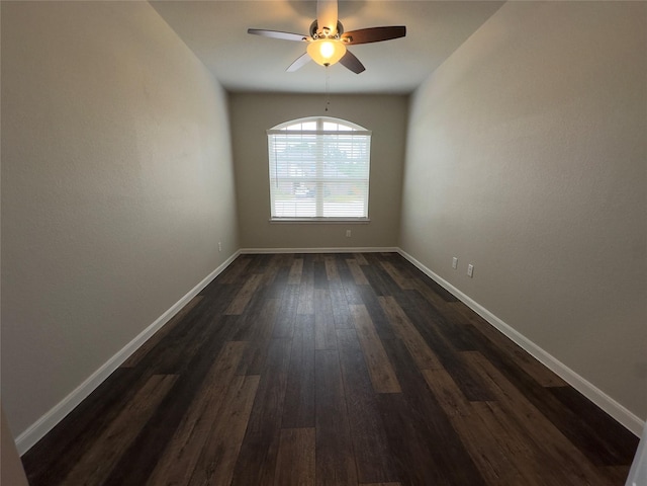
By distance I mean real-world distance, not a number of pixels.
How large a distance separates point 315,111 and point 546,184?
3.32 metres

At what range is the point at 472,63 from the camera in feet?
7.99

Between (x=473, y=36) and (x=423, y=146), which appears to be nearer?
(x=473, y=36)

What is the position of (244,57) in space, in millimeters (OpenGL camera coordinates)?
(-859, 2009, -2824)

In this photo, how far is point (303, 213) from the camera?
450 centimetres

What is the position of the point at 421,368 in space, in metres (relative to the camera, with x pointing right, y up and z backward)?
(0.63, -0.81, -1.69)

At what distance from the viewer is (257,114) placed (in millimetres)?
4074

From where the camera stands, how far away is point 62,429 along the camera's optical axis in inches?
49.4

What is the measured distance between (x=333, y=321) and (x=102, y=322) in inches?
62.8

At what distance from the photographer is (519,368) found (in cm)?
169

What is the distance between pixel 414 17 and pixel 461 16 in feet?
1.23

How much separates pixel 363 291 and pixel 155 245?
6.74 feet

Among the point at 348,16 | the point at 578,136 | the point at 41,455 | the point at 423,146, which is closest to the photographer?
the point at 41,455

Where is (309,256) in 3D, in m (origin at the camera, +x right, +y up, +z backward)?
(-0.23, -0.23, -4.35)

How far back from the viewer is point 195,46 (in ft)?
8.54

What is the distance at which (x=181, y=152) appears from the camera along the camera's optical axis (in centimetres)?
251

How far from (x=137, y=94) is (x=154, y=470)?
2265 mm

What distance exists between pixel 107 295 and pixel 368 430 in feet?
5.58

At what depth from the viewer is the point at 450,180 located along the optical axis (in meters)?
2.90

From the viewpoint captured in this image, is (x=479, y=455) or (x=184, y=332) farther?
(x=184, y=332)

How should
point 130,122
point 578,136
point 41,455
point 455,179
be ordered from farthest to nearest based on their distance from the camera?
point 455,179 > point 130,122 > point 578,136 > point 41,455

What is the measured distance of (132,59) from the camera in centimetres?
184

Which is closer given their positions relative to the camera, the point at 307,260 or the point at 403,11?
the point at 403,11
